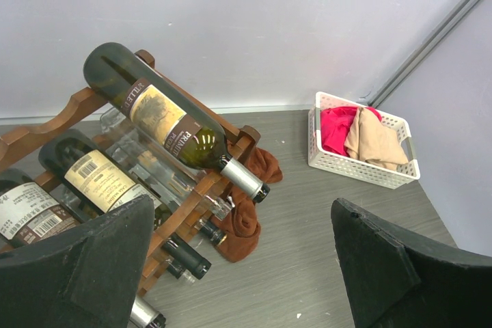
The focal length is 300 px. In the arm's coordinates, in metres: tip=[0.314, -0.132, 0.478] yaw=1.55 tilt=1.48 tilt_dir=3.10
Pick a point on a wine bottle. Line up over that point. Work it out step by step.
Wine bottle: at (10, 201)
Where the gripper would land: (172, 320)
Gap right in the image ≈ -0.222 m
Gap up in the image ≈ 0.094 m
Image right, in the arm's axes = (cos(yaw), sin(yaw)) = (cos(1.55), sin(1.55)) = (0.021, 1.000)
Image up, in the arm's axes = (-sin(yaw), cos(yaw)) = (-1.000, 0.021)
Move = gap right × image right + gap up × image up = -0.222 × (0.021, 1.000) + 0.094 × (-1.000, 0.021) = (-0.099, -0.220) m
Goal = tip + move = (0.314, -0.132) + (-0.099, -0.220) = (0.215, -0.352) m
Distance to move = √((-0.099)² + (-0.220)²) = 0.241 m
Already lined up (within 0.02 m)? 0.241 ≥ 0.02, so no
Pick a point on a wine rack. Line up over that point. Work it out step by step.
Wine rack: at (24, 139)
Where the gripper would land: (172, 320)
Gap right in the image ≈ -0.214 m
Gap up in the image ≈ 0.151 m
Image right, in the arm's axes = (cos(yaw), sin(yaw)) = (cos(1.55), sin(1.55)) = (0.021, 1.000)
Image up, in the arm's axes = (-sin(yaw), cos(yaw)) = (-1.000, 0.021)
Move = gap right × image right + gap up × image up = -0.214 × (0.021, 1.000) + 0.151 × (-1.000, 0.021) = (-0.155, -0.211) m
Goal = tip + move = (0.314, -0.132) + (-0.155, -0.211) = (0.159, -0.343) m
Distance to move = √((-0.155)² + (-0.211)²) = 0.262 m
Already lined up (within 0.02 m)? 0.262 ≥ 0.02, so no
